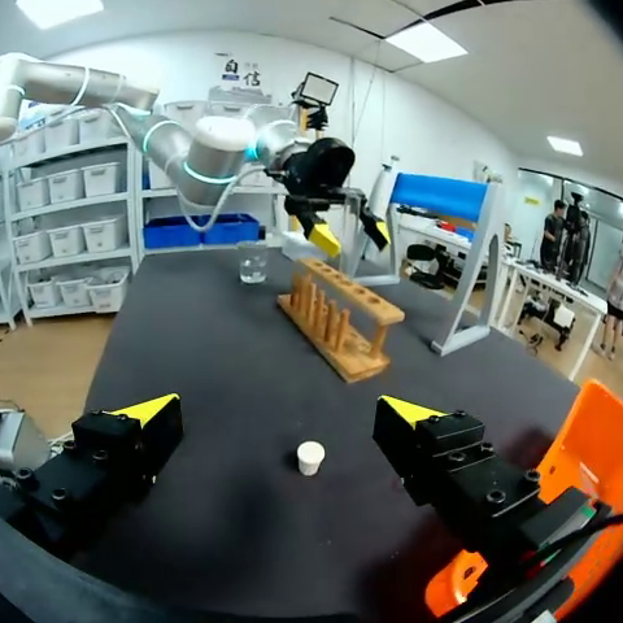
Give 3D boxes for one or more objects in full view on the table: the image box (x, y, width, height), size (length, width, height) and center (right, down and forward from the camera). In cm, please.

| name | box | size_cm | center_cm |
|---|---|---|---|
| white rubber stopper | [297, 441, 29, 35] | [2.0, 2.0, 2.8] | [0.2, 12.5, 20.1] |

